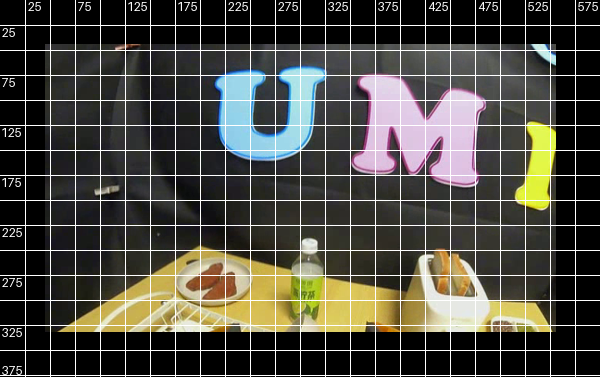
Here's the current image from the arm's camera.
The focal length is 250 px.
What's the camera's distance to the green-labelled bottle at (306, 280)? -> 16.2 inches.
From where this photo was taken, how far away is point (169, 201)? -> 32.5 inches.
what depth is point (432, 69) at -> 21.1 inches.
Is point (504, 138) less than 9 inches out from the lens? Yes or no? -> No.
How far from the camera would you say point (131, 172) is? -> 31.9 inches.
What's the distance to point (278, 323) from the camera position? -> 17.5 inches.
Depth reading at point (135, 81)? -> 29.8 inches.
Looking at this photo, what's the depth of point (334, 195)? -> 25.9 inches.
